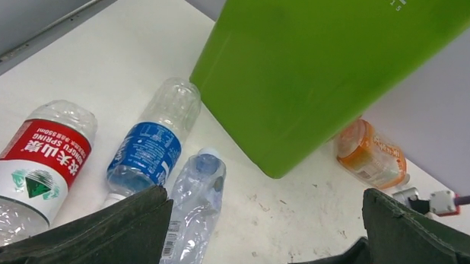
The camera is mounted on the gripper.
Q1. Should the operator aim the camera further left or right to frame the blue label @ (148, 151) in the middle?
A) left
B) right
A1. A

Q2. To shift a digital zoom from framing the dark red label @ (48, 144) to framing the blue label @ (148, 151), which horizontal direction must the view pan in the image, right or left?
A) left
B) right
A2. B

Q3. In the camera image, does the bottle @ (7, 209) fail to be on the gripper's left?
A) yes
B) no
A3. B

